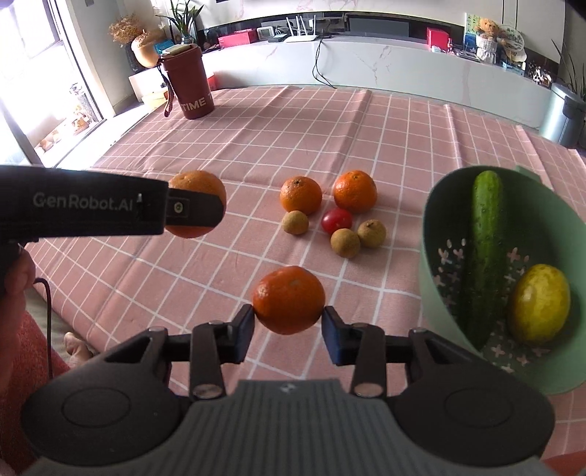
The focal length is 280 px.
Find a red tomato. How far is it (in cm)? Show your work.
Pixel: (336, 219)
Endpoints: (321, 225), (351, 215)
Apparent size = sqrt((351 - 321)^2 + (225 - 215)^2) = 32 px
True size: about 3.0 cm
Distance = focal length * true size / apparent size = 280 * 3.0 / 32 = 26.2 cm
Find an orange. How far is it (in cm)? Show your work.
Pixel: (289, 296)
Endpoints: (257, 316), (321, 284)
Apparent size = sqrt((321 - 257)^2 + (316 - 284)^2) = 72 px
True size: about 3.4 cm
Distance = focal length * true size / apparent size = 280 * 3.4 / 72 = 13.2 cm
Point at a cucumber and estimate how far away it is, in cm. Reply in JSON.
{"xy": [485, 258], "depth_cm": 16.4}
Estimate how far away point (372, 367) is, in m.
0.067
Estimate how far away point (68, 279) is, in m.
0.288
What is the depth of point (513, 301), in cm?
16.2
